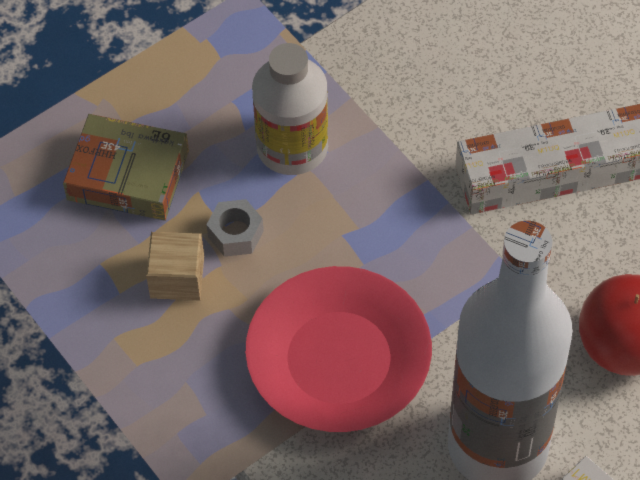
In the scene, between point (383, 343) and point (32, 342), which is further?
point (32, 342)

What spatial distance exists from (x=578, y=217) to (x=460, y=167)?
0.10m

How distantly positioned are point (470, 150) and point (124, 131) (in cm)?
27.8

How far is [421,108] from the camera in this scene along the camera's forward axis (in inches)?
66.22

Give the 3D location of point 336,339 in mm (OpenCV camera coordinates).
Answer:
(13, 77, 1571)

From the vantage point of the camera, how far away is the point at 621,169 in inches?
63.90

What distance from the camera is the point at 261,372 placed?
154.2 cm

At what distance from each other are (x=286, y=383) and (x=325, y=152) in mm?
212

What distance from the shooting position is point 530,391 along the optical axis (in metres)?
1.37

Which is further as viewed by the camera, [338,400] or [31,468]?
[31,468]

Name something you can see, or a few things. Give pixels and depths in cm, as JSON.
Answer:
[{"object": "box", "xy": [126, 167], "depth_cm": 162.4}, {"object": "bottle", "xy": [509, 365], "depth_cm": 134.4}]

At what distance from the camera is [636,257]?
160.8 centimetres

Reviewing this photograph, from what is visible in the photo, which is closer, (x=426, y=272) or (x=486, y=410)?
(x=486, y=410)

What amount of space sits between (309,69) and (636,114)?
26.8 cm

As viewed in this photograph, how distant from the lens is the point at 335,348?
1.57m

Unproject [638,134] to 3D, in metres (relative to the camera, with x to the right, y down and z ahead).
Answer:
(0.253, -0.084, 1.620)

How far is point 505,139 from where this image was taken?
161.9 cm

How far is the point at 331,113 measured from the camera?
1680 millimetres
